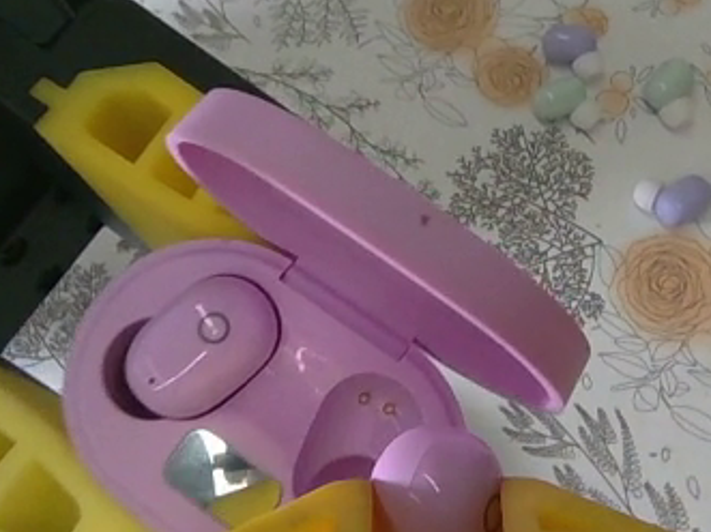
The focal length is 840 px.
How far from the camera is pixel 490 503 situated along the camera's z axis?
0.288ft

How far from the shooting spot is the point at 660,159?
0.311 metres

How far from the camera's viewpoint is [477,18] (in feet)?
1.136

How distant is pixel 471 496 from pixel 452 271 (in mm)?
23

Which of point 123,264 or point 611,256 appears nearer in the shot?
point 611,256

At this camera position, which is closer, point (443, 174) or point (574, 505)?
point (574, 505)

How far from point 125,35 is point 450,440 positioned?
0.270ft

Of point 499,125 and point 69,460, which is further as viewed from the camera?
point 499,125

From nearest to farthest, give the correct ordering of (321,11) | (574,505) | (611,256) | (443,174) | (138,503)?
(574,505), (138,503), (611,256), (443,174), (321,11)

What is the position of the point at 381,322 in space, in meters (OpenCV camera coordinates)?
(0.004, 0.008, 0.122)

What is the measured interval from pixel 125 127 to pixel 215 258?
0.028 m

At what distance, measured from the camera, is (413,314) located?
0.377 ft

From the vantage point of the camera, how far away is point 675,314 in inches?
11.44

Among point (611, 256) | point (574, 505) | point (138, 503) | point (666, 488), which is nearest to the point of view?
point (574, 505)

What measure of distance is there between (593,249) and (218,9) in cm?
19.7

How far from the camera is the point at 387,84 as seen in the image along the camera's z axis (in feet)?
1.128

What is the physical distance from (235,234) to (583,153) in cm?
21.9

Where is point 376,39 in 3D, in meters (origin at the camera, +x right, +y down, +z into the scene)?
(0.009, -0.097, 0.352)

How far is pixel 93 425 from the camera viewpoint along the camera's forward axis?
0.117 m

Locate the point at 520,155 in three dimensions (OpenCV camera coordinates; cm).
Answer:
(6.5, -4.3, 32.2)

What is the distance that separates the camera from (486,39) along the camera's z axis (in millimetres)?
342

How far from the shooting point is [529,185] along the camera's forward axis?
0.317 m

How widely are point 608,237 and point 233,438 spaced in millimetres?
221
